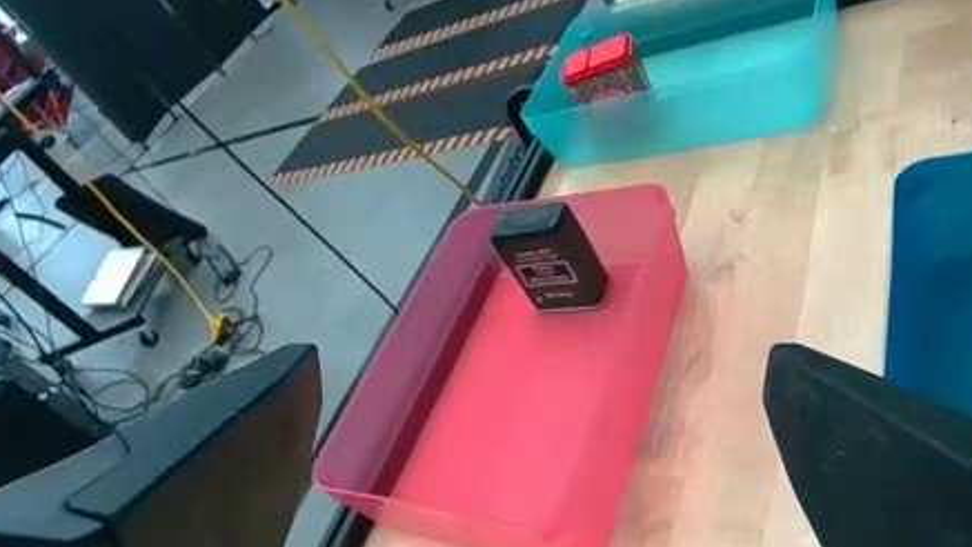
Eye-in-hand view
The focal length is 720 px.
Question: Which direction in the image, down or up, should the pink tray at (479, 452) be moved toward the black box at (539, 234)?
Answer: up

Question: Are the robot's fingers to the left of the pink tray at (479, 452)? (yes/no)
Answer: no

